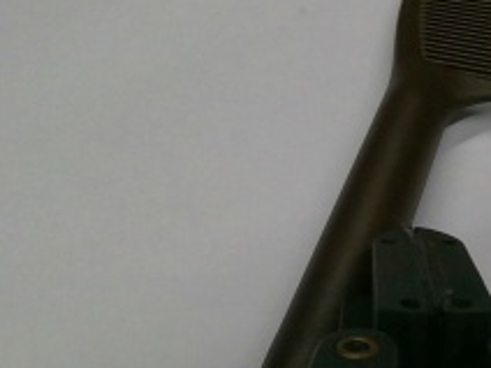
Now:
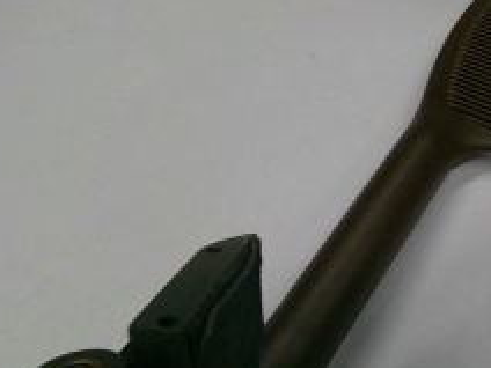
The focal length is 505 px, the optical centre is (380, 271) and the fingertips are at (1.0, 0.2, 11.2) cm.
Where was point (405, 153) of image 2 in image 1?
[395, 115]
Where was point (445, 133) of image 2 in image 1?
[432, 88]
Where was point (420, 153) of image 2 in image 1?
[412, 112]
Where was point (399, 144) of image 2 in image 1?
[382, 111]
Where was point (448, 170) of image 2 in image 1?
[444, 127]
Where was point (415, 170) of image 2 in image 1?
[411, 130]
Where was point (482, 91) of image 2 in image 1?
[458, 41]
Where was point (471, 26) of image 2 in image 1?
out of view
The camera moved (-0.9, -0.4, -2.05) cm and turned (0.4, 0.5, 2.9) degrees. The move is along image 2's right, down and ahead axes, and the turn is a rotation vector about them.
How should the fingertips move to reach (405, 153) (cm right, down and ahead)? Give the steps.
Same point in image 1: (395, 115)
Lens distortion: small
With the camera's turn undone = (395, 115) rotated by (-0.4, -0.5, -2.9) degrees = (383, 118)
Shift in y = 118 - 153 = -35 px
Pixels from centre = 118 - 271 = -153 px
Depth = (focal length * move down - pixels from centre * move ahead) / shift = (505 * (-0.4) - (-153) * (-2.05)) / (-35) = (-202 - 313.65) / (-35) = -515.65 / (-35) = 14.7 cm
Right of the camera = (x - centre x) * depth / focal length = (405 - 380) * 14.7 / 505 = 0.7 cm
Down from the camera = (y - centre y) * depth / focal length = (153 - 271) * 14.7 / 505 = -3.4 cm
From the fingertips = (right, down, depth) - fingertips = (0.7, -3.4, 14.7) - (1.0, 0.2, 11.2) = (-0.3, -3.6, 3.5) cm
If I closed now, would that point be between the fingertips? no
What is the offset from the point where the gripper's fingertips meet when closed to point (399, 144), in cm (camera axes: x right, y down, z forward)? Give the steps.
Same point in image 1: (382, 111)
Lens distortion: small
With the camera's turn undone = (382, 111) rotated by (-0.4, -0.5, -2.9) degrees = (370, 115)
Shift in x = 370 - 399 = -29 px
Pixels from centre = 370 - 380 = -10 px
Depth = (focal length * move right - pixels from centre * move ahead) / shift = (505 * (-0.9) - (-10) * (-2.05)) / (-29) = (-454.5 - 20.5) / (-29) = -475 / (-29) = 16.4 cm
Right of the camera = (x - centre x) * depth / focal length = (399 - 380) * 16.4 / 505 = 0.6 cm
Down from the camera = (y - centre y) * depth / focal length = (144 - 271) * 16.4 / 505 = -4.1 cm
From the fingertips = (right, down, depth) - fingertips = (0.6, -4.1, 16.4) - (1.0, 0.2, 11.2) = (-0.4, -4.3, 5.2) cm
If I closed now, would that point be between the fingertips? no
